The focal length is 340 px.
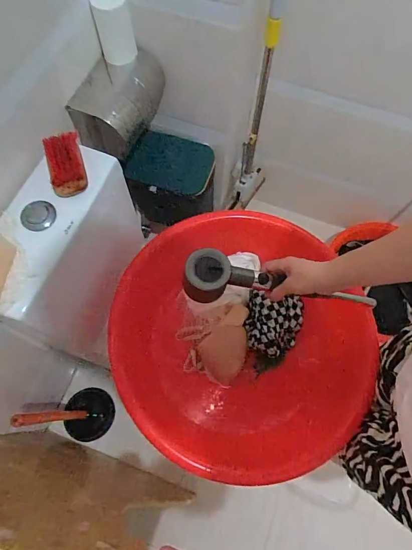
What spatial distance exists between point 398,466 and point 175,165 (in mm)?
806

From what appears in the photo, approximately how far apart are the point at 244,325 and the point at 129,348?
0.873ft

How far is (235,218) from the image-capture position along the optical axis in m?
0.77

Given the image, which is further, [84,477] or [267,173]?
[267,173]

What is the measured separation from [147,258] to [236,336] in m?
0.27

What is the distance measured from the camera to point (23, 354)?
1.06 m

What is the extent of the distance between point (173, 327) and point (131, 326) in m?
0.10

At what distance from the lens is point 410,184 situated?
1.12 m

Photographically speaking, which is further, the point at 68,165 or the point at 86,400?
the point at 86,400

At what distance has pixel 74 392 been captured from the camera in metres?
1.14

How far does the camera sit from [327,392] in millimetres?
765

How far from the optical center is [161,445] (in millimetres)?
607

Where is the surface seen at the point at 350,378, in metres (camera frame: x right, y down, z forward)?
(0.321, 0.229, 0.764)

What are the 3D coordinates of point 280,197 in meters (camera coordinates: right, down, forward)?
(0.298, -0.308, 1.372)

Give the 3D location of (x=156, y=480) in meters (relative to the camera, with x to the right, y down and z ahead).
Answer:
(-0.155, 0.645, 1.078)

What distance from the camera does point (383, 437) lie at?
22.17 inches

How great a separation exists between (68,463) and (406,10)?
1.48 m

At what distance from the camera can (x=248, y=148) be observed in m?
1.06

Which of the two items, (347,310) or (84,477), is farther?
(84,477)

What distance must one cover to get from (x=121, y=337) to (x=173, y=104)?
1.926 feet

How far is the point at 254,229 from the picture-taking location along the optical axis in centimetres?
78.8

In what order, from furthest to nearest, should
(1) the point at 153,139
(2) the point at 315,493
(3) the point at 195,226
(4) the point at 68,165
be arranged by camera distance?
1. (2) the point at 315,493
2. (1) the point at 153,139
3. (3) the point at 195,226
4. (4) the point at 68,165

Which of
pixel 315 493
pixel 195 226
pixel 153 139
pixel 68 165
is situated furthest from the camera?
pixel 315 493
